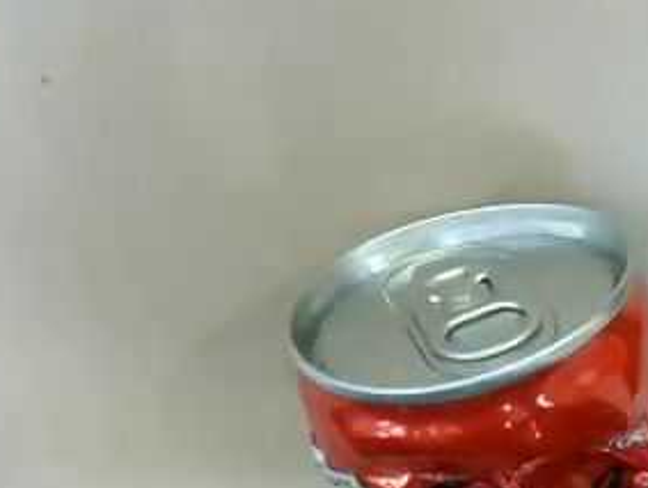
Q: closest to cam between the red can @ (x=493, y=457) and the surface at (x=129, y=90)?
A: red can @ (x=493, y=457)
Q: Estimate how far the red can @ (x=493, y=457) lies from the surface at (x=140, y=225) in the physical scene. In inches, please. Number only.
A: 2.9
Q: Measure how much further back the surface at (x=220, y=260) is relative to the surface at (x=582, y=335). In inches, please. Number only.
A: 1.5
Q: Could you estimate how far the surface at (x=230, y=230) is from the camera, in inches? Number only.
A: 5.6
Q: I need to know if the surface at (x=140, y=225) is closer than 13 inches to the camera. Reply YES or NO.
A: YES
